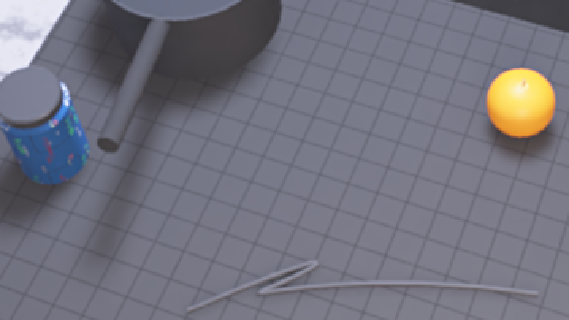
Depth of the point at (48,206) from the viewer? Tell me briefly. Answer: The z-distance from the camera to the point at (48,206) is 1.28 m.
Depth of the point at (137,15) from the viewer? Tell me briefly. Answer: The z-distance from the camera to the point at (137,15) is 1.25 m.
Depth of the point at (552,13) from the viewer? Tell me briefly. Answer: The z-distance from the camera to the point at (552,13) is 1.74 m.
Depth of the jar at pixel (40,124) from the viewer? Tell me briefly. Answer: The z-distance from the camera to the jar at pixel (40,124) is 1.19 m.
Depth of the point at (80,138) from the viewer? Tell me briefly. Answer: The z-distance from the camera to the point at (80,138) is 1.26 m.
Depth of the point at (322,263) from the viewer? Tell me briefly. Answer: The z-distance from the camera to the point at (322,263) is 1.22 m.
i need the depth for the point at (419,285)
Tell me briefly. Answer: The point at (419,285) is at a depth of 1.19 m.
